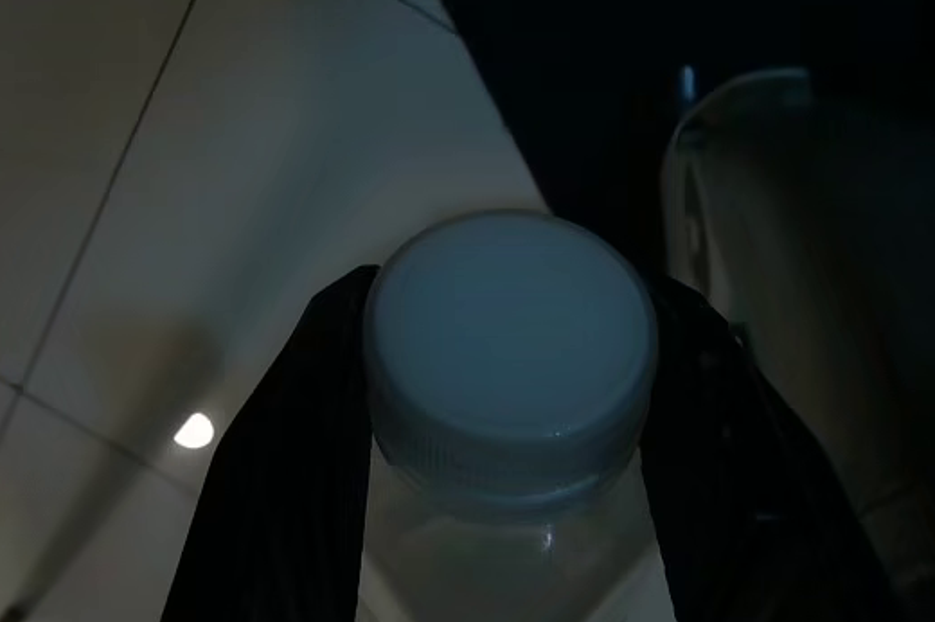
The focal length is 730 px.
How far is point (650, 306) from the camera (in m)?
0.09
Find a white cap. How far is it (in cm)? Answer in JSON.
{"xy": [509, 349], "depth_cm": 8.3}
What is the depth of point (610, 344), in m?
0.08
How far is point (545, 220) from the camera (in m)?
0.10
